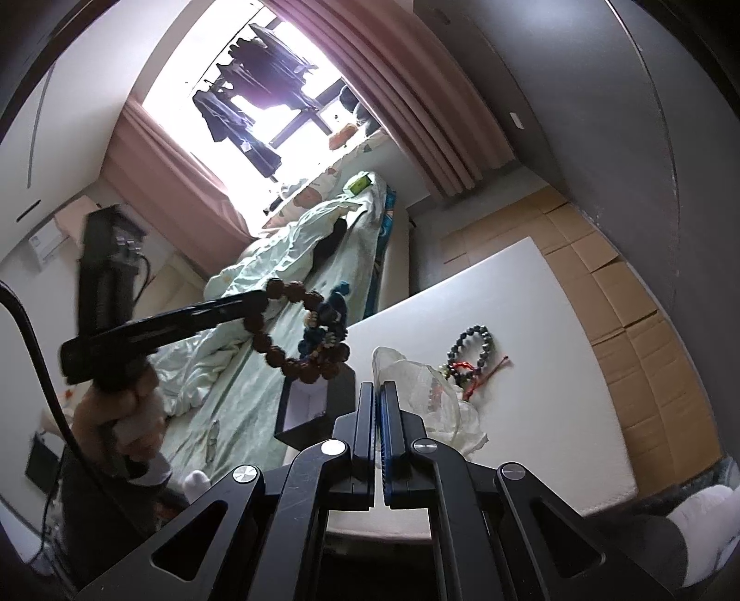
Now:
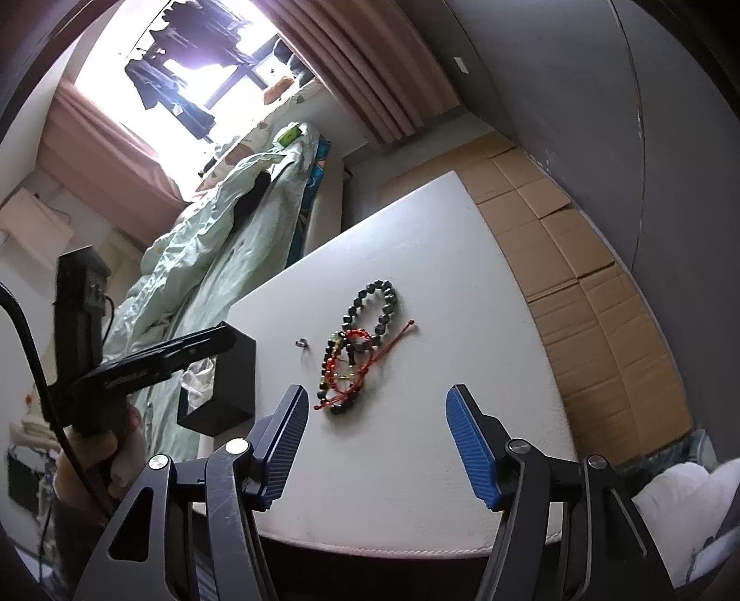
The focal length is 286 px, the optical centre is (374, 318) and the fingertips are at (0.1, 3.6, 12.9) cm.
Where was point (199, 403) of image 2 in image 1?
[305, 420]
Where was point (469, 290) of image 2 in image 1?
[550, 334]
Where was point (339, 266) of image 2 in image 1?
[436, 312]
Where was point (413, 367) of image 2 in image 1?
[508, 392]
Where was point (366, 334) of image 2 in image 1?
[470, 366]
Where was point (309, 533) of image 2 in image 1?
[412, 527]
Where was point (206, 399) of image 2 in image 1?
[315, 417]
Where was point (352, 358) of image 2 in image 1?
[459, 384]
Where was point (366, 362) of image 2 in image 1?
[471, 387]
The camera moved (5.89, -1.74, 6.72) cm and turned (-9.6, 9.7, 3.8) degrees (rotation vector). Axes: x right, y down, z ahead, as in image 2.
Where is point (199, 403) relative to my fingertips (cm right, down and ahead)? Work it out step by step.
Match in image 1: (305, 420)
Lens distortion: too large to triangulate
Depth ≈ 27.3 cm
Right of the camera ≈ -20.0 cm
Down from the camera ≈ 9.8 cm
Offset = (right, down, depth) - fingertips = (-20.0, 9.8, 27.3) - (0.1, 3.6, 12.9) = (-20.1, 6.2, 14.4) cm
If I closed now, would that point be between the fingertips? no
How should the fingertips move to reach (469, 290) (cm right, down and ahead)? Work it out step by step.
Match in image 1: (550, 334)
Lens distortion: too large to triangulate
Depth ≈ 20.8 cm
Right of the camera ≈ 7.2 cm
Down from the camera ≈ -2.2 cm
Offset = (right, down, depth) - fingertips = (7.2, -2.2, 20.8) - (0.1, 3.6, 12.9) = (7.1, -5.8, 7.9) cm
If I closed now, would that point be between the fingertips? no
